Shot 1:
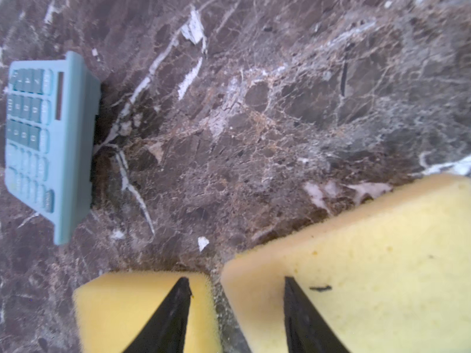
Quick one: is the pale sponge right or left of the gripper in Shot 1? left
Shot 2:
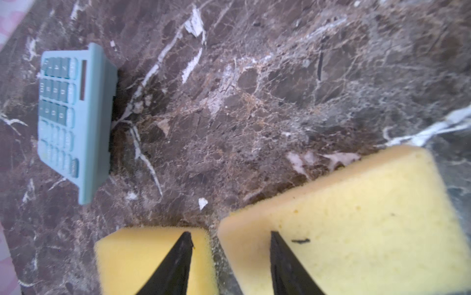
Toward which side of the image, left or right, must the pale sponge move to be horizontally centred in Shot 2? right
